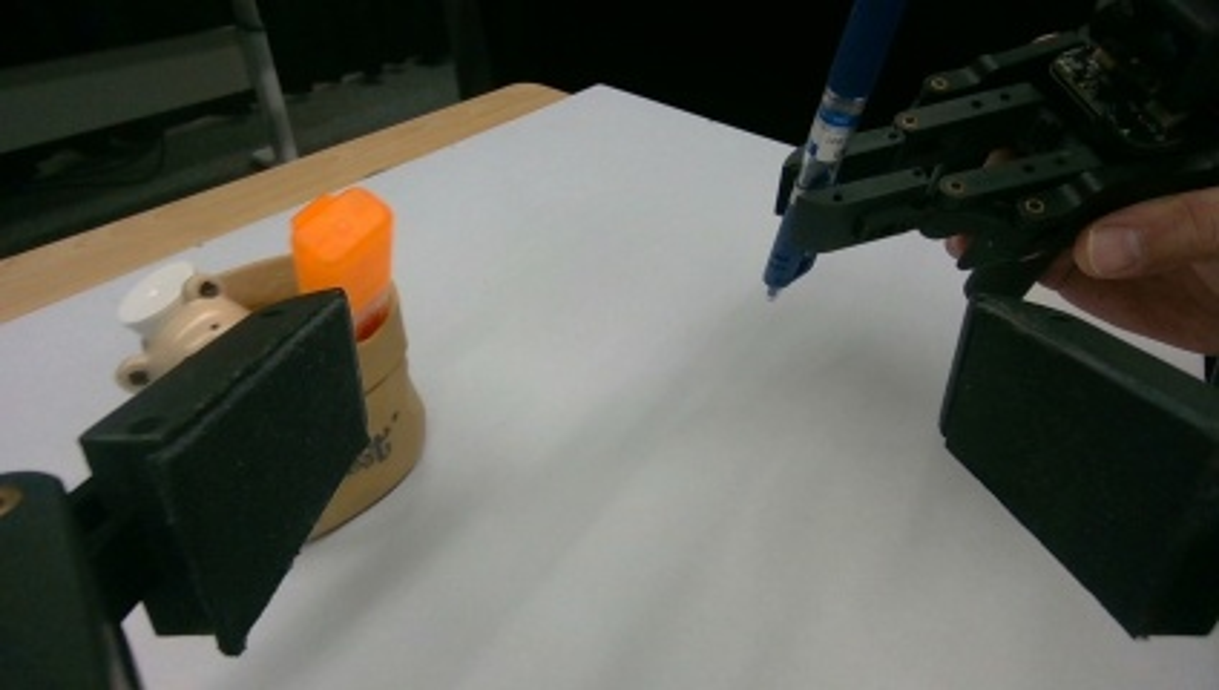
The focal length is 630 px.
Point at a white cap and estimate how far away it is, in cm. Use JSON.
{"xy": [150, 303], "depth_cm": 17.7}
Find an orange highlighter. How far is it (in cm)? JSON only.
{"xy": [343, 222], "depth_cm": 15.8}
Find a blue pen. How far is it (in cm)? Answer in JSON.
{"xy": [852, 93], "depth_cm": 16.6}
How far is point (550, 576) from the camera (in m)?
0.224
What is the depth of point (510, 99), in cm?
62.2
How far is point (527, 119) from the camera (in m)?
0.541
